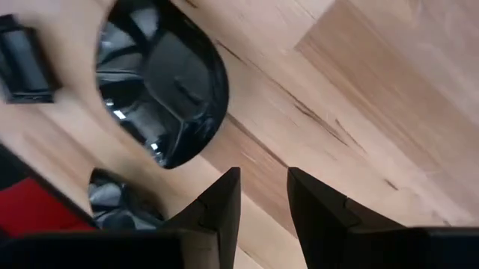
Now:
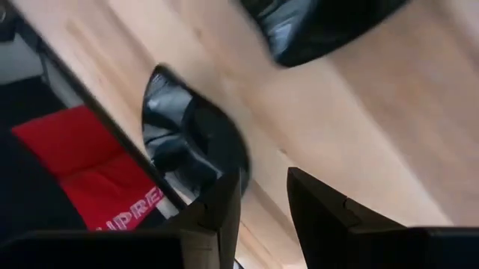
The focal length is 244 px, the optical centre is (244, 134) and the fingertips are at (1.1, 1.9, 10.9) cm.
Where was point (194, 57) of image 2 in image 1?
[122, 154]
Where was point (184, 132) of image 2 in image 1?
[124, 206]
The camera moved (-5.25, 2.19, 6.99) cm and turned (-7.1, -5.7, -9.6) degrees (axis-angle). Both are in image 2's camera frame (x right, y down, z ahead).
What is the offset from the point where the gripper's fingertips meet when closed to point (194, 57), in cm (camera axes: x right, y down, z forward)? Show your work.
In image 1: (122, 154)
Lens distortion: small
With the camera's turn undone = (122, 154) rotated by (7.1, 5.7, 9.6) degrees = (152, 106)
Parallax in y = 106 − 57 = 49 px
Pixels from centre = 106 − 134 = -28 px
Depth = (focal length × move down − pixels from centre × move ahead) ÷ parallax = (244 × 2.19 − (-28) × 6.99) ÷ 49 = (534.36 − (-195.72)) ÷ 49 = 730.08 ÷ 49 = 14.9 cm
Right of the camera = (x − centre x) × depth ÷ focal length = (194 − 244) × 14.9 ÷ 244 = -3.1 cm
Down from the camera = (y − centre y) × depth ÷ focal length = (57 − 134) × 14.9 ÷ 244 = -4.7 cm
From the fingertips = (right, down, depth) − fingertips = (-3.1, -4.7, 14.9) − (1.1, 1.9, 10.9) = (-4.2, -6.6, 4.0) cm
Would the fingertips close on that exact spot? no
